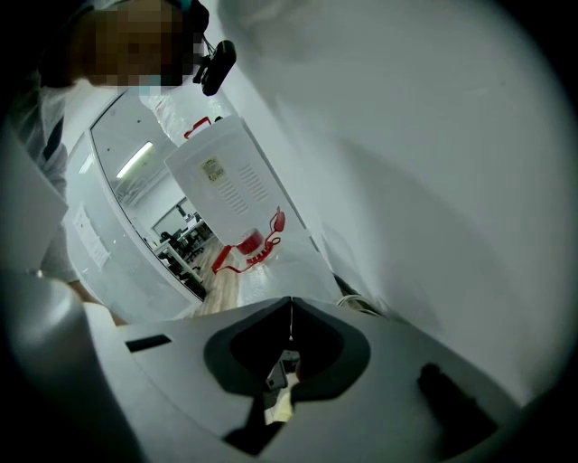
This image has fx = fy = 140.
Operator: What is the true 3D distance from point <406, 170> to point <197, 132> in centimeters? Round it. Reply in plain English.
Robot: Close to 57cm.
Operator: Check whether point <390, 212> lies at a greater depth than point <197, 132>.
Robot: nope
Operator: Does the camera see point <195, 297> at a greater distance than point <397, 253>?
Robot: yep
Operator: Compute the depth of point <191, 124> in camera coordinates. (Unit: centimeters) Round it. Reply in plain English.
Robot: About 33cm from the camera.
